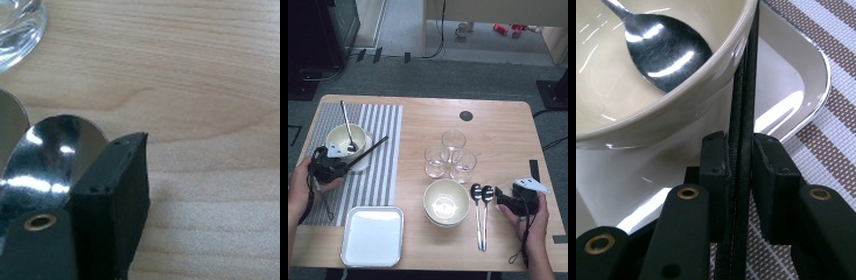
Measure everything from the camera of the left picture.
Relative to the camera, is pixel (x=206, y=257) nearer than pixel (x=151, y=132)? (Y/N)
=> Y
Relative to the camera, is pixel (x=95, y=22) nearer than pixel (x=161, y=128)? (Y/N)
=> N
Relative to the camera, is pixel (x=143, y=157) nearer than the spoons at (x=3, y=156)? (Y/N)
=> Y
